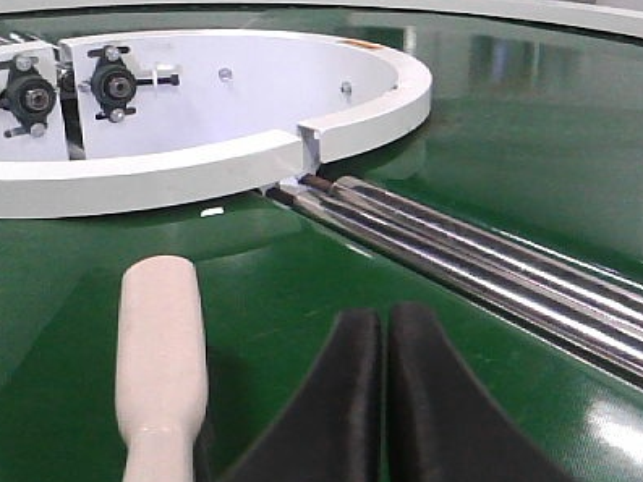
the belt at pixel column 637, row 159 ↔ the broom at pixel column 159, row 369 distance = 56 cm
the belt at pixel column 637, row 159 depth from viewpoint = 75 cm
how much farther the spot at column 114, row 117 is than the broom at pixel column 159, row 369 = 79 cm
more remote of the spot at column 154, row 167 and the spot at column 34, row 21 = the spot at column 34, row 21
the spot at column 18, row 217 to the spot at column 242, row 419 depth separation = 22 cm
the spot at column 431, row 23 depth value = 145 cm
